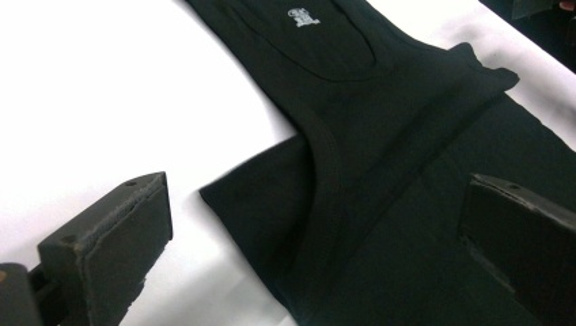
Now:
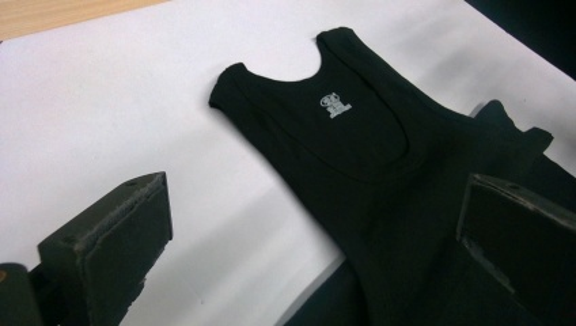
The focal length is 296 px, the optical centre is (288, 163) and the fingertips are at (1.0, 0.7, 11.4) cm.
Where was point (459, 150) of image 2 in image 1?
[425, 72]
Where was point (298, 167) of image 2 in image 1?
[257, 54]
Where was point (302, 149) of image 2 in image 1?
[264, 42]
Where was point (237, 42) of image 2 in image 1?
out of view
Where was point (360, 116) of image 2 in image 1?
[328, 30]
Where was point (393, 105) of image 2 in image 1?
[363, 28]
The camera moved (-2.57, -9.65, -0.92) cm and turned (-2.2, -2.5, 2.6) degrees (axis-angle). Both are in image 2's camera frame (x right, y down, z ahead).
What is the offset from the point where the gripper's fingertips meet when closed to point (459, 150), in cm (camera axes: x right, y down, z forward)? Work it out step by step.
In image 1: (425, 72)
Lens distortion: small
With the camera's turn undone = (425, 72) rotated by (2.2, 2.5, -2.6) degrees = (438, 51)
Shift in y = 51 − 150 = -99 px
Pixels from centre = 51 − 163 = -112 px
Depth = (focal length × move down − pixels from centre × move ahead) / shift = (296 × (-9.65) − (-112) × (-0.92)) / (-99) = (-2856.4 − 103.04) / (-99) = -2959.44 / (-99) = 29.9 cm
Right of the camera ≈ 17.5 cm
Down from the camera ≈ -1.3 cm
Offset = (right, down, depth) − fingertips = (17.5, -1.3, 29.9) − (1.0, 0.7, 11.4) = (16.5, -2.0, 18.5) cm
Would the fingertips close on that exact spot? no
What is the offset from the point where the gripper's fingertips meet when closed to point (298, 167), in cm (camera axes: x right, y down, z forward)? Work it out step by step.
In image 1: (257, 54)
Lens distortion: small
With the camera's turn undone = (257, 54) rotated by (2.2, 2.5, -2.6) degrees = (264, 43)
Shift in y = 43 − 167 = -124 px
Pixels from centre = 43 − 163 = -120 px
Depth = (focal length × move down − pixels from centre × move ahead) / shift = (296 × (-9.65) − (-120) × (-0.92)) / (-124) = (-2856.4 − 110.4) / (-124) = -2966.8 / (-124) = 23.9 cm
Right of the camera = (x − centre x) × depth / focal length = (298 − 288) × 23.9 / 296 = 0.8 cm
Down from the camera = (y − centre y) × depth / focal length = (167 − 163) × 23.9 / 296 = 0.3 cm
Offset = (right, down, depth) − fingertips = (0.8, 0.3, 23.9) − (1.0, 0.7, 11.4) = (-0.2, -0.4, 12.5) cm
Would the fingertips close on that exact spot? no
